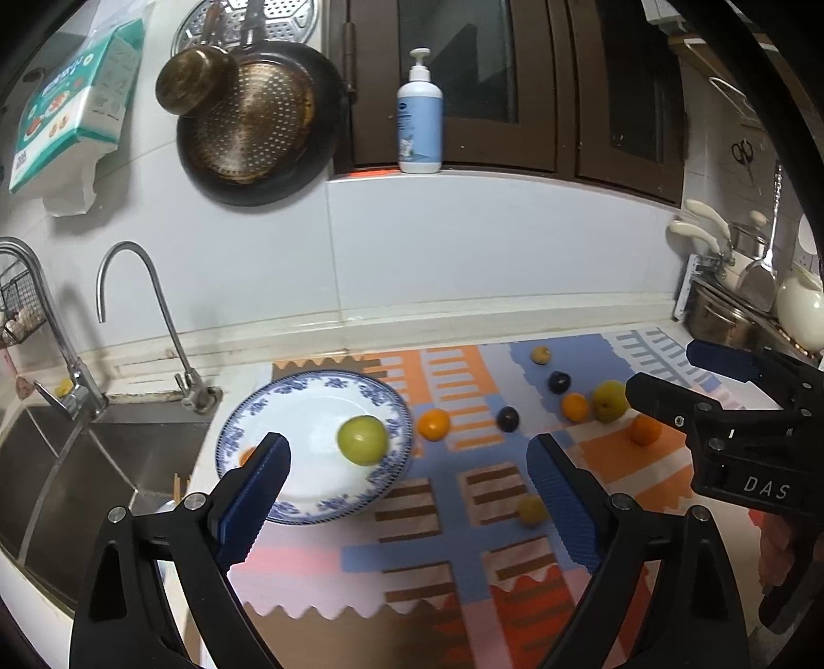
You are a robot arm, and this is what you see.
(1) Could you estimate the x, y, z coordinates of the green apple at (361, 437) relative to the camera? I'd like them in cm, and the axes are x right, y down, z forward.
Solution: -4.1, 7.8, 27.2
